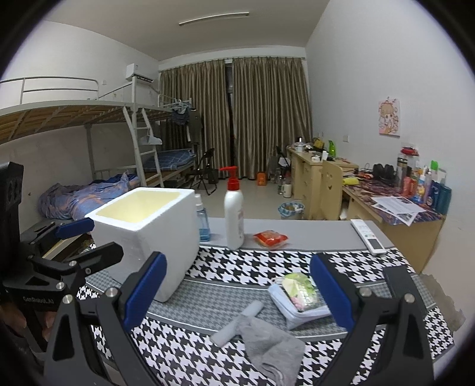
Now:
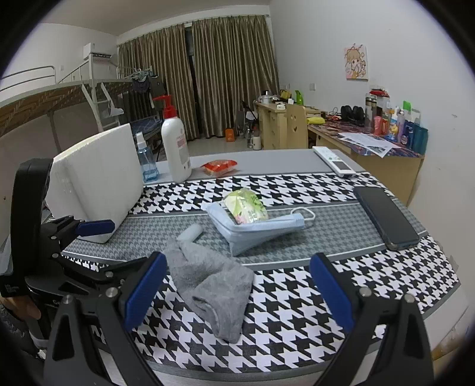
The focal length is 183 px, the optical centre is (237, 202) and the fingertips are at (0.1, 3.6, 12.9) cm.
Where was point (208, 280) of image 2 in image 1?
[272, 350]
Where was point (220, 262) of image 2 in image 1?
[281, 336]
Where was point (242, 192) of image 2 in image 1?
[298, 277]
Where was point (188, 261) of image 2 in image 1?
[259, 336]
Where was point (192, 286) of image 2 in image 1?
[260, 354]
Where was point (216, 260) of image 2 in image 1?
[278, 334]
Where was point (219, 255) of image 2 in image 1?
[279, 330]
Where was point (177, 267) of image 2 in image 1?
[251, 342]
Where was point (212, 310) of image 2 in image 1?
[277, 372]
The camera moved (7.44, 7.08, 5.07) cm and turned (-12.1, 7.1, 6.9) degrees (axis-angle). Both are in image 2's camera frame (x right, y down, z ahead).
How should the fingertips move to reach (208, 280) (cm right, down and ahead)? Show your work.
Same point in image 1: (272, 350)
Lens distortion: too large to triangulate
Depth ≈ 17.6 cm
Right of the camera ≈ -3.0 cm
Down from the camera ≈ 8.1 cm
From the fingertips = (right, down, depth) - fingertips = (-3.0, 8.1, 17.6) - (0.1, 3.6, 12.9) = (-3.1, 4.5, 4.7) cm
Would the fingertips close on that exact spot? no
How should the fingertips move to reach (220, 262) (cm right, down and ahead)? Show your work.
Same point in image 1: (281, 336)
Lens distortion: too large to triangulate
Depth ≈ 19.9 cm
Right of the camera ≈ -2.0 cm
Down from the camera ≈ 6.7 cm
From the fingertips = (right, down, depth) - fingertips = (-2.0, 6.7, 19.9) - (0.1, 3.6, 12.9) = (-2.1, 3.1, 7.0) cm
Would the fingertips close on that exact spot? no
